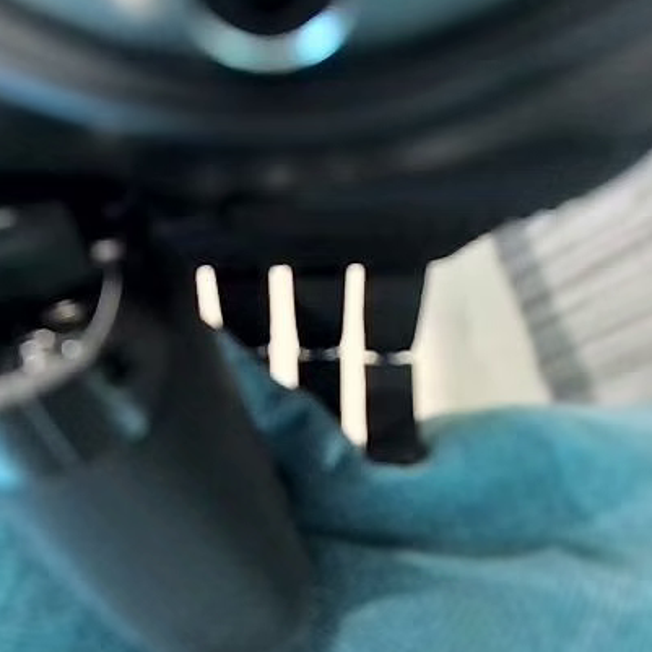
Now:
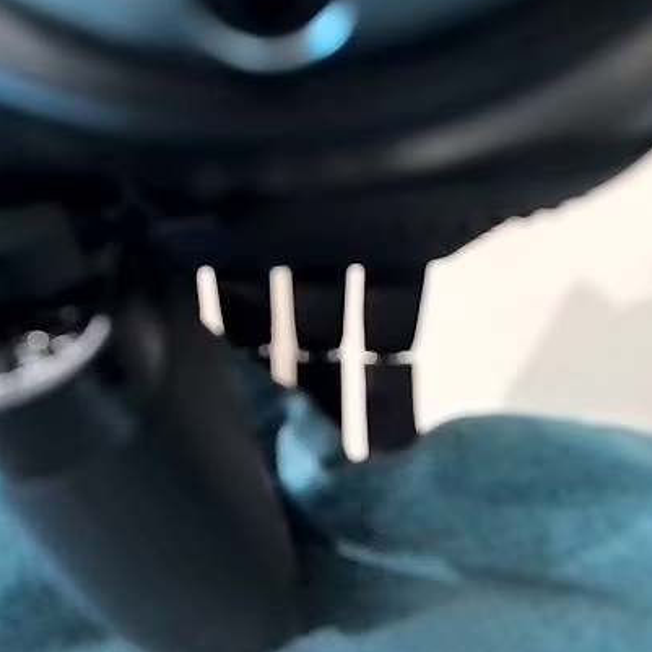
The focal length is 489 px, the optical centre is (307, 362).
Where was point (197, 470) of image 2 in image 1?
on the gripper
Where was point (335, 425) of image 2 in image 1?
moved
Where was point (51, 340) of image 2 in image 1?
moved
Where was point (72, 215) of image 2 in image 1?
on the gripper
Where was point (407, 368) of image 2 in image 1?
on the gripper
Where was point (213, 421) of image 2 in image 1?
on the gripper
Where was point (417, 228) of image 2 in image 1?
on the gripper
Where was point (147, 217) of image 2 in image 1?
on the gripper
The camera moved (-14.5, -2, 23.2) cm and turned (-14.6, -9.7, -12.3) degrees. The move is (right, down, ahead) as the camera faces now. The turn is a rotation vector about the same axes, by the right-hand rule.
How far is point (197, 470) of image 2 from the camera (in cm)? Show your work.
Same point in image 1: it moves with the camera, so can't triangulate
Estimated depth ~ 7.2 cm
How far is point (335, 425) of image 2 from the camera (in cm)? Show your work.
Same point in image 1: it moved, so can't triangulate
Estimated depth ~ 11.6 cm
